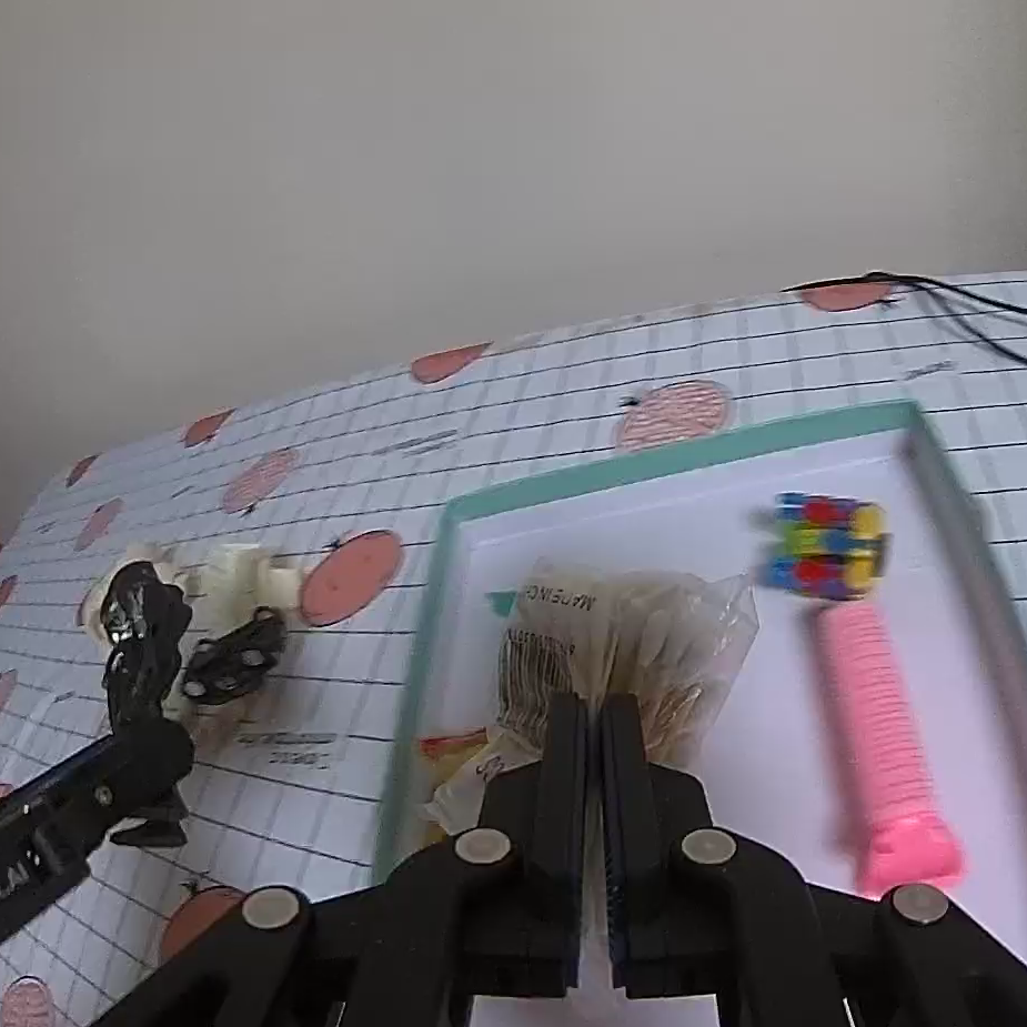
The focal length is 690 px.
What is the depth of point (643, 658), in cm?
13.6
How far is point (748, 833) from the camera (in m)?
0.210
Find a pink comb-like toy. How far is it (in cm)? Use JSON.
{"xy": [906, 838], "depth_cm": 16.6}
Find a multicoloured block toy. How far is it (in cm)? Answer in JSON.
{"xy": [833, 543], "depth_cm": 23.5}
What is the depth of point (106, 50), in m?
0.384
